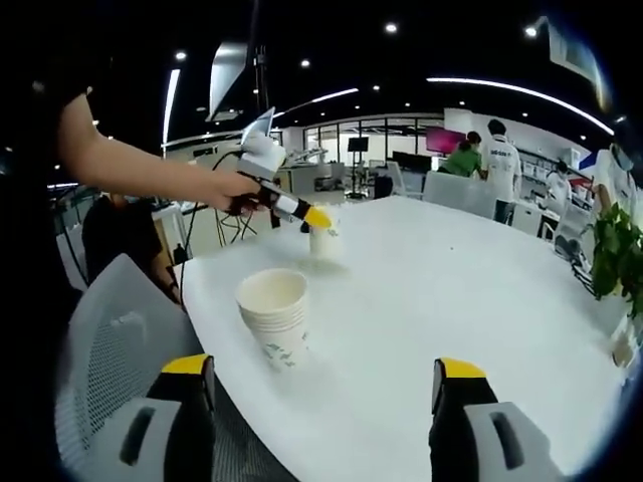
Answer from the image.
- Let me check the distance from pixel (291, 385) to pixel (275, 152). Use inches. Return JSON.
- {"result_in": 13.2}
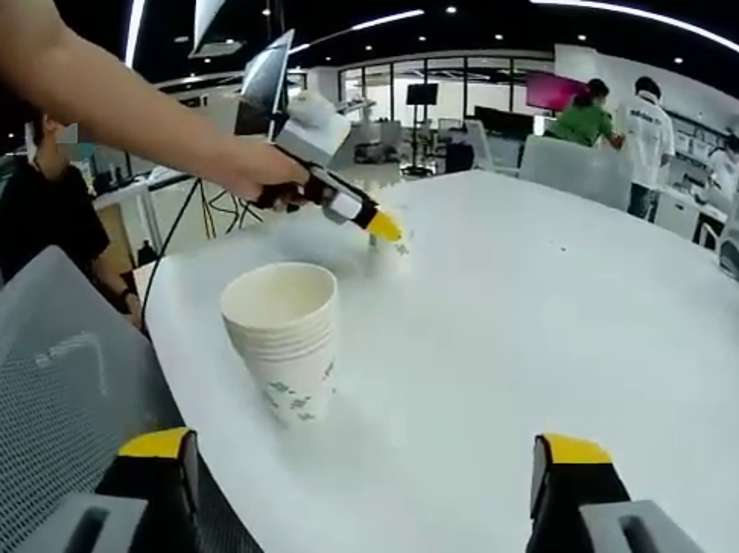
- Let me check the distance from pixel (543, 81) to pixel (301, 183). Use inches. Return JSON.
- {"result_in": 116.4}
